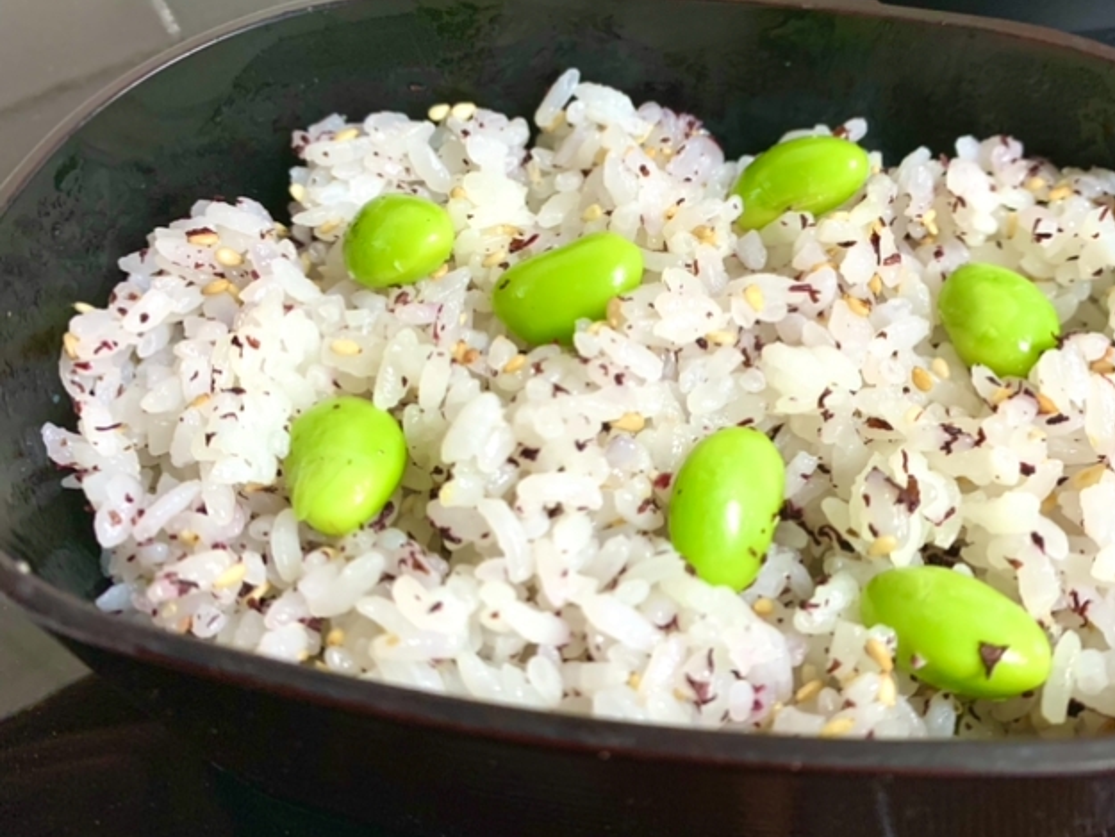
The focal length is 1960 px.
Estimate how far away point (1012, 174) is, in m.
0.220
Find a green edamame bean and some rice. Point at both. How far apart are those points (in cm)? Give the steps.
Green edamame bean: pixel (960, 634), depth: about 17.6 cm
Rice: pixel (664, 375), depth: about 20.1 cm
Gap in the image plane: about 3.5 cm
Depth gap = 20.1 - 17.6 = 2.5 cm
Distance = sqrt(gap in the image plane^2 + depth gap^2) = sqrt(3.5^2 + 2.5^2) = 4.3 cm
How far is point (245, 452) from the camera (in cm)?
19.3
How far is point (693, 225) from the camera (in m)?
0.214
